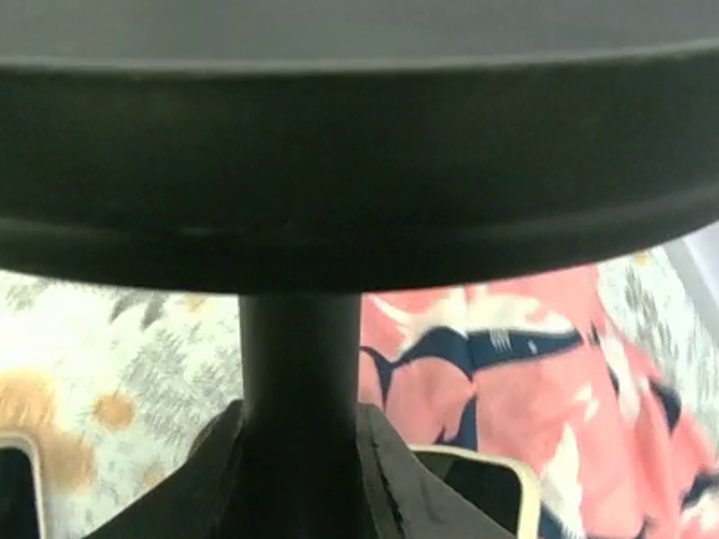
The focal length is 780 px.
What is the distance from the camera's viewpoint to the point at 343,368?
10.9 centimetres

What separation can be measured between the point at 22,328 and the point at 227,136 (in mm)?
401

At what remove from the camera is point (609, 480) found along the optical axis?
49.6 cm

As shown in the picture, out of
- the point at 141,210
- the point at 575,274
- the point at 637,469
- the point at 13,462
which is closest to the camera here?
the point at 141,210

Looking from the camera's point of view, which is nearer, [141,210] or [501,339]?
[141,210]

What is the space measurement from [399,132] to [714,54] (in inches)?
1.07

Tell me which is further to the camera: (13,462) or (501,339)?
(501,339)

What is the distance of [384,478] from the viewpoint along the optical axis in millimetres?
101

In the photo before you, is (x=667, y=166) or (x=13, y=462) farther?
(x=13, y=462)

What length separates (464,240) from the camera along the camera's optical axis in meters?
0.07

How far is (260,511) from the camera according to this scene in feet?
0.29

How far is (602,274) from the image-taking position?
0.61m

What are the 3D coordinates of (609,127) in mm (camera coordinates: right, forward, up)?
(20, 65, 11)

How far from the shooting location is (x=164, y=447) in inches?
17.46

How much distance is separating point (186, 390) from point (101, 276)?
0.40m

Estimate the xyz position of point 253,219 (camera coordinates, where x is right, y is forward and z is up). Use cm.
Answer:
(-0.8, 6.2, 0.4)

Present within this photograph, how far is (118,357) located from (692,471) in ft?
1.36

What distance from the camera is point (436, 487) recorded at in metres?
0.10

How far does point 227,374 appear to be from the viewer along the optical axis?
1.530ft

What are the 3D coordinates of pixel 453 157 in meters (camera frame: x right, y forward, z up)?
(0.007, 0.061, 0.009)

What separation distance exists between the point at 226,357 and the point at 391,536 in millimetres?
394

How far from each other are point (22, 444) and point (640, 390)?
15.96 inches

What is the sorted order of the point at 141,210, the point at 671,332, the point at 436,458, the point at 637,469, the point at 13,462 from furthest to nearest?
the point at 671,332 > the point at 637,469 > the point at 13,462 > the point at 436,458 > the point at 141,210
